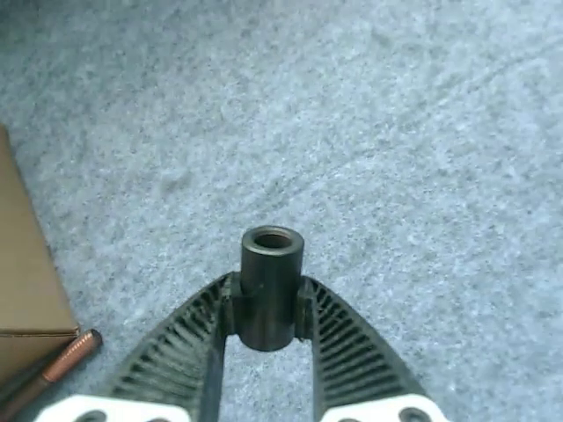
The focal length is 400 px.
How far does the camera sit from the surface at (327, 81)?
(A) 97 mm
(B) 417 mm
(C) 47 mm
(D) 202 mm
(D) 202 mm
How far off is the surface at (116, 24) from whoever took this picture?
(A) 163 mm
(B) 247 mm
(B) 247 mm
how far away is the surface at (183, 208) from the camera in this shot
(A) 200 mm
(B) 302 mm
(A) 200 mm
